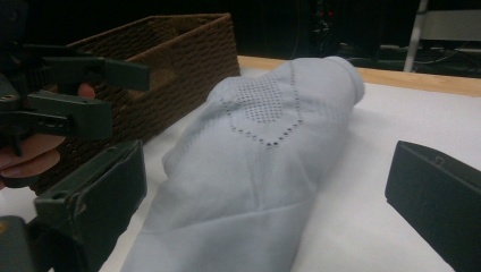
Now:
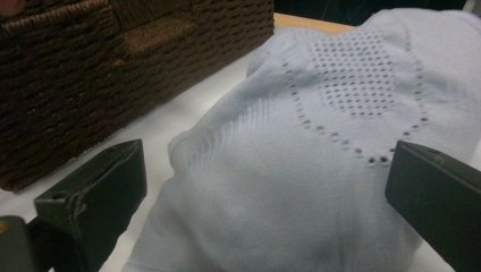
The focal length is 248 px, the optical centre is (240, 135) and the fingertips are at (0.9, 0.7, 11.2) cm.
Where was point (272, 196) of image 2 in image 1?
[217, 169]
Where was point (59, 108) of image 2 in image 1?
[84, 142]
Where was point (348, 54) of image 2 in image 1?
[257, 90]
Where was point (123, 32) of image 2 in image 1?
[126, 86]
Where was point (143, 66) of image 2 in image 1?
[141, 108]
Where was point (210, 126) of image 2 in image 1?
[185, 139]
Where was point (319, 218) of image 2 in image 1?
[242, 176]
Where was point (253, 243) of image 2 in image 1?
[209, 195]
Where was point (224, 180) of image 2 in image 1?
[193, 165]
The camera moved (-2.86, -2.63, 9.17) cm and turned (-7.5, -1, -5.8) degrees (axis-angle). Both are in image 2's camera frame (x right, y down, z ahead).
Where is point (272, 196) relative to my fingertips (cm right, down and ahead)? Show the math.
In image 1: (217, 169)
Lens distortion: small
Without the rotation = (217, 169) rotated by (7.5, 1, 5.8) degrees = (220, 134)
Disparity in y = 134 - 196 = -62 px
Pixels from centre = 134 - 135 = -1 px
Depth = (focal length * move down - pixels from centre * move ahead) / disparity = (248 * (-2.63) - (-1) * 9.17) / (-62) = (-652.24 - (-9.17)) / (-62) = -643.07 / (-62) = 10.4 cm
Right of the camera = (x - centre x) * depth / focal length = (272 - 240) * 10.4 / 248 = 1.3 cm
Down from the camera = (y - centre y) * depth / focal length = (196 - 135) * 10.4 / 248 = 2.6 cm
From the fingertips = (right, down, depth) - fingertips = (1.3, 2.6, 10.4) - (0.9, 0.7, 11.2) = (0.4, 1.9, -0.8) cm
Would closing now pinch that exact spot? maybe
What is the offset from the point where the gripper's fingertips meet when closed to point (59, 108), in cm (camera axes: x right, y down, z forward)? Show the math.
In image 1: (84, 142)
Lens distortion: small
Without the rotation = (84, 142) rotated by (7.5, 1, 5.8) degrees = (90, 94)
Disparity in x = 90 - 59 = 31 px
Pixels from centre = 90 - 240 = -150 px
Depth = (focal length * move right - pixels from centre * move ahead) / disparity = (248 * (-2.86) - (-150) * 9.17) / 31 = (-709.28 - (-1375.5)) / 31 = 666.22 / 31 = 21.5 cm
Right of the camera = (x - centre x) * depth / focal length = (59 - 240) * 21.5 / 248 = -15.7 cm
Down from the camera = (y - centre y) * depth / focal length = (108 - 135) * 21.5 / 248 = -2.3 cm
From the fingertips = (right, down, depth) - fingertips = (-15.7, -2.3, 21.5) - (0.9, 0.7, 11.2) = (-16.6, -3.0, 10.3) cm
Would closing now pinch that exact spot? no
